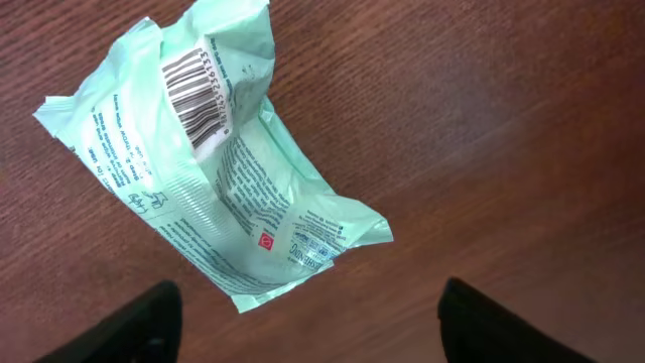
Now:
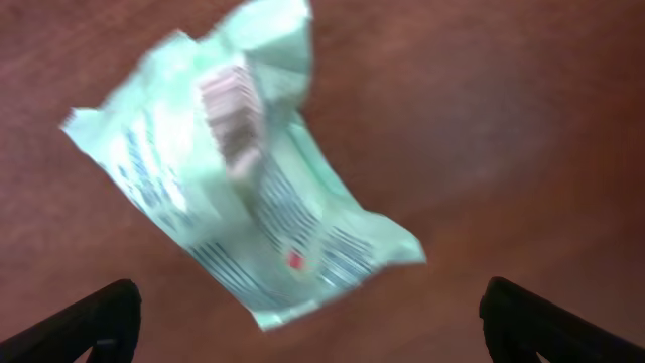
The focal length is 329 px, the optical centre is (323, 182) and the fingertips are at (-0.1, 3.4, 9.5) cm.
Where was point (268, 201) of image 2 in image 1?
[240, 184]
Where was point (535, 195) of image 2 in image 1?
[504, 180]
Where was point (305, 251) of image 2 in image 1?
[277, 233]
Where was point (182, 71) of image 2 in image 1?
[148, 55]
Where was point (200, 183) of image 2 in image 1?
[166, 162]
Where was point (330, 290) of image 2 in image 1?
[303, 272]
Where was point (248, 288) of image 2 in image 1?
[223, 271]
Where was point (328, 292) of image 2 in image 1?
[301, 274]
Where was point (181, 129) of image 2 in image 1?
[147, 111]
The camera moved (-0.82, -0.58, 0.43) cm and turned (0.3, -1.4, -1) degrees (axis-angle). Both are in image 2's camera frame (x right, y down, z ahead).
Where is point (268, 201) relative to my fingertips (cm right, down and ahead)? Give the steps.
Same point in image 1: (240, 184)
Lens distortion: small
With the camera's turn undone = (240, 184) rotated by (-0.3, 1.4, 1) degrees = (248, 184)
Parallax in x = 248 - 268 = -20 px
Pixels from centre = 248 - 323 = -75 px
Depth = (focal length × move right - pixels from centre × move ahead) / parallax = (329 × (-0.82) - (-75) × 0.43) / (-20) = (-269.78 - (-32.25)) / (-20) = -237.53 / (-20) = 11.9 cm
Right of the camera = (x - centre x) × depth / focal length = (268 - 323) × 11.9 / 329 = -2.0 cm
Down from the camera = (y - centre y) × depth / focal length = (201 - 182) × 11.9 / 329 = 0.7 cm
Offset = (right, down, depth) - fingertips = (-2.0, 0.7, 11.9) - (-0.1, 3.4, 9.5) = (-1.9, -2.7, 2.4) cm
Between the fingers? no
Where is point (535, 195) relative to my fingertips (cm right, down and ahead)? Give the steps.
Same point in image 1: (504, 180)
Lens distortion: small
With the camera's turn undone = (504, 180) rotated by (-0.3, 1.4, 1) degrees = (515, 185)
Parallax in x = 515 - 535 = -20 px
Pixels from centre = 515 - 323 = 192 px
Depth = (focal length × move right - pixels from centre × move ahead) / parallax = (329 × (-0.82) - 192 × 0.43) / (-20) = (-269.78 - 82.56) / (-20) = -352.34 / (-20) = 17.6 cm
Right of the camera ≈ 11.5 cm
Down from the camera ≈ 0.7 cm
Offset = (right, down, depth) - fingertips = (11.5, 0.7, 17.6) - (-0.1, 3.4, 9.5) = (11.6, -2.7, 8.1) cm
Between the fingers? no
